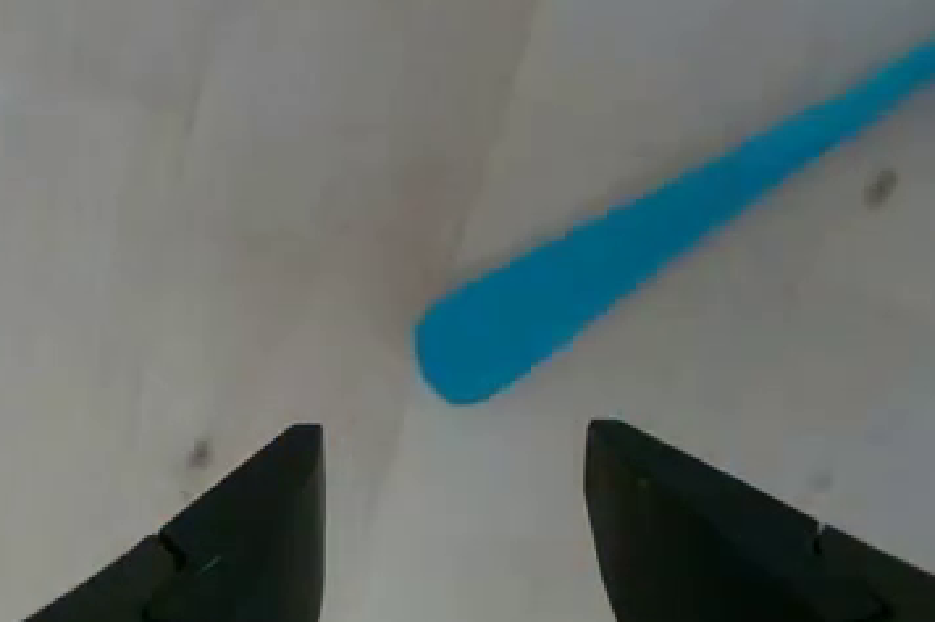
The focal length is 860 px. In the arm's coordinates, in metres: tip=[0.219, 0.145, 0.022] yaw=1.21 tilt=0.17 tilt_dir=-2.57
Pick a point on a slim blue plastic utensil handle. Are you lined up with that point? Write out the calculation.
Slim blue plastic utensil handle: pixel (718, 203)
Spot straight below the gripper: (458, 376)
Error right in the picture ~ 0.038 m
Error up in the picture ~ 0.028 m
Picture right, in the arm's axes = (cos(yaw), sin(yaw)) = (cos(1.21), sin(1.21)) = (0.353, 0.936)
Picture up, in the arm's axes = (-sin(yaw), cos(yaw)) = (-0.936, 0.353)
Move = error right * picture right + error up * picture up = 0.038 * (0.353, 0.936) + 0.028 * (-0.936, 0.353) = (-0.013, 0.045) m
Target = tip + move = (0.219, 0.145) + (-0.013, 0.045) = (0.206, 0.190) m
Length of the move = sqrt((-0.013)**2 + 0.045**2) = 0.047 m
Lined up (within 0.02 m)? 0.047 >= 0.02, so no
